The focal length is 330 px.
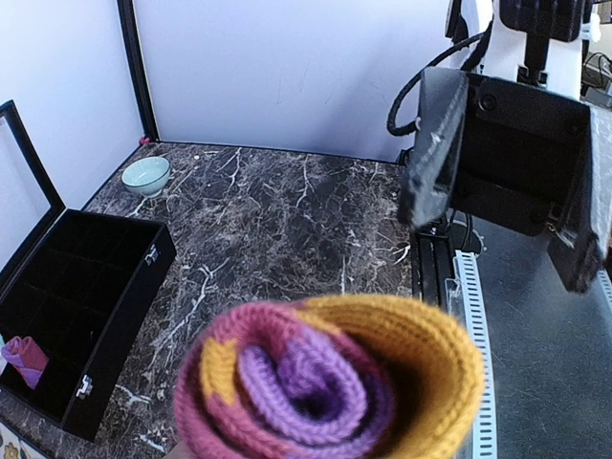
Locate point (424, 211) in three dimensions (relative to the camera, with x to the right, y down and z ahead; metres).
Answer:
(0.039, -0.006, 0.097)

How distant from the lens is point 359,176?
2.364 ft

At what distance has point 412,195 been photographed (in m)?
0.085

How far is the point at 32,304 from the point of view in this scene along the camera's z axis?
41.1 cm

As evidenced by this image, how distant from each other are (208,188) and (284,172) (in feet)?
0.563

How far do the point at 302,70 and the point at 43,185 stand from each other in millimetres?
619

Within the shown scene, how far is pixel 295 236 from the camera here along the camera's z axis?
1.932 ft

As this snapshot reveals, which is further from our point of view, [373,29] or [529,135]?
[373,29]

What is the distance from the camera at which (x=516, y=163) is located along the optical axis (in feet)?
0.393

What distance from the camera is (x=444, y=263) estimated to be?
1.766ft

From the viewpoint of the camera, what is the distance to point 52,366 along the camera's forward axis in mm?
344

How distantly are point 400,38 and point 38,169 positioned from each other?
0.779 metres

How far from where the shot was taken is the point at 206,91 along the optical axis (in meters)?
0.810

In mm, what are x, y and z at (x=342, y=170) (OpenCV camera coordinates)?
(102, -137, 736)

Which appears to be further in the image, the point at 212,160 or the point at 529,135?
the point at 212,160

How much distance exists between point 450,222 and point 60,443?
76.4 centimetres

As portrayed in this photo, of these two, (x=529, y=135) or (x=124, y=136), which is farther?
(x=124, y=136)
